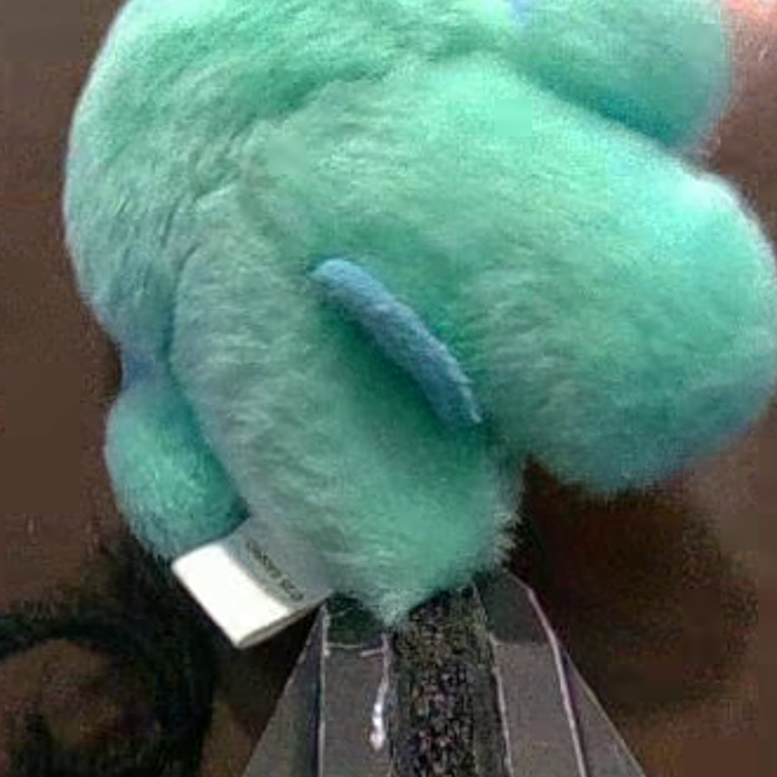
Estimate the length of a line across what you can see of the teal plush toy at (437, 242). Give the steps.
Actual span ≈ 6.7 cm
Edges: (92, 304), (727, 191)
Apparent span = √((727 − 92)² + (304 − 191)²) = 645 px
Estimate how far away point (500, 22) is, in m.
0.09
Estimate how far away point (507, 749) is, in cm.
7.6
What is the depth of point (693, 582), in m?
0.12
